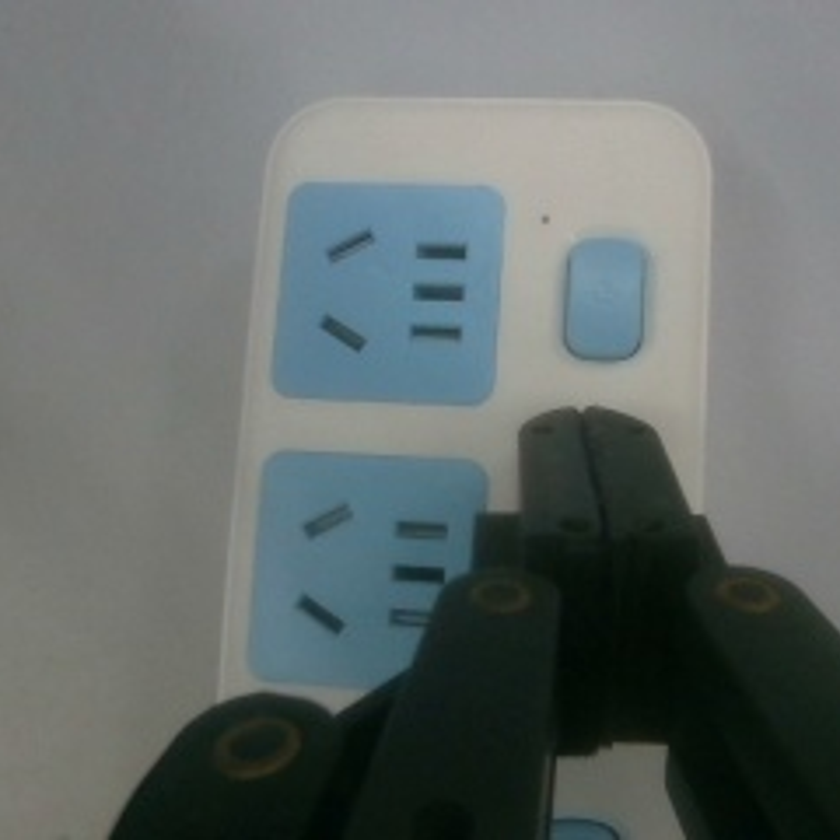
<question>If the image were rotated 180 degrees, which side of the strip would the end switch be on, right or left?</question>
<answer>left</answer>
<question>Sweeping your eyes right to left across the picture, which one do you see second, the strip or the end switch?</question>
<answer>the strip</answer>
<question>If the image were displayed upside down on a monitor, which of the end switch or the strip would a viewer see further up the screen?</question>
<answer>the end switch</answer>
